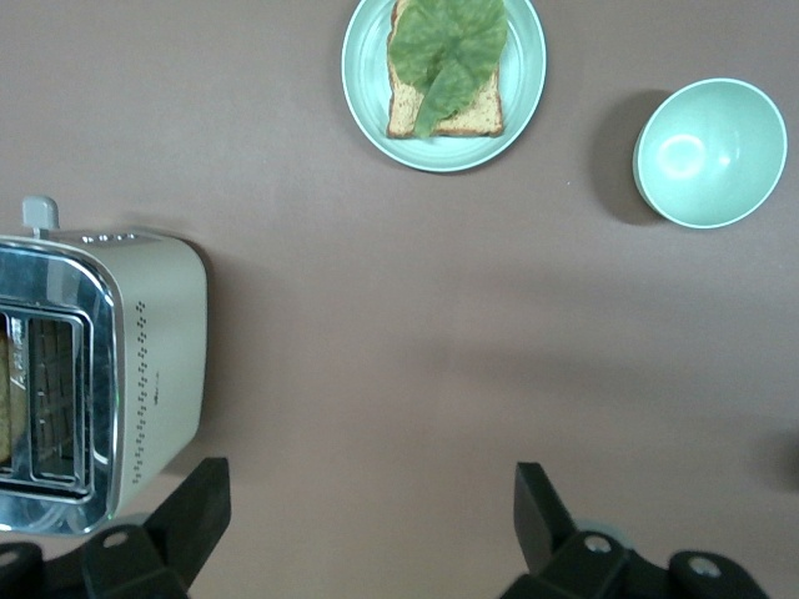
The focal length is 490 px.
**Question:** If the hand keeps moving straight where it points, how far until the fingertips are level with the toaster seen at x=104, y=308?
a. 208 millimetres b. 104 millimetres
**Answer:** a.

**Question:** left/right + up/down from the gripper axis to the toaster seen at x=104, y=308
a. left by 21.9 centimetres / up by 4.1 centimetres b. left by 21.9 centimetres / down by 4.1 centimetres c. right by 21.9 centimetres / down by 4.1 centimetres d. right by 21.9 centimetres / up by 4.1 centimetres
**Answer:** a.

